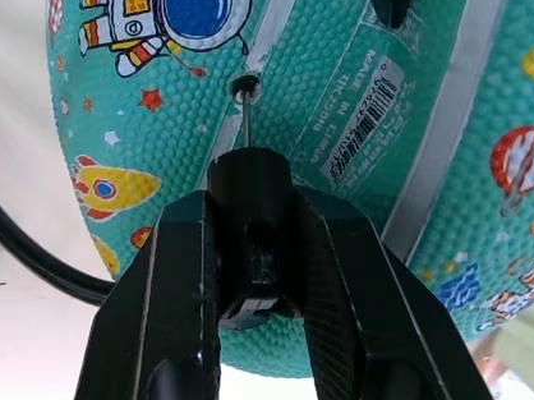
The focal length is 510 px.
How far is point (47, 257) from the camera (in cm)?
14.2
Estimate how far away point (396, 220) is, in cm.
9.4
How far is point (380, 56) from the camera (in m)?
0.103
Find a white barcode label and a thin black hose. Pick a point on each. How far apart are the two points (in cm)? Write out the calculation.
White barcode label: pixel (378, 99), depth ~ 10.3 cm
Thin black hose: pixel (64, 277), depth ~ 13.5 cm
Difference across the image ~ 8.5 cm
Depth difference = 13.5 - 10.3 = 3.2 cm
Total distance = sqrt(difference across the image**2 + depth difference**2) = sqrt(8.5**2 + 3.2**2) = 9.1 cm
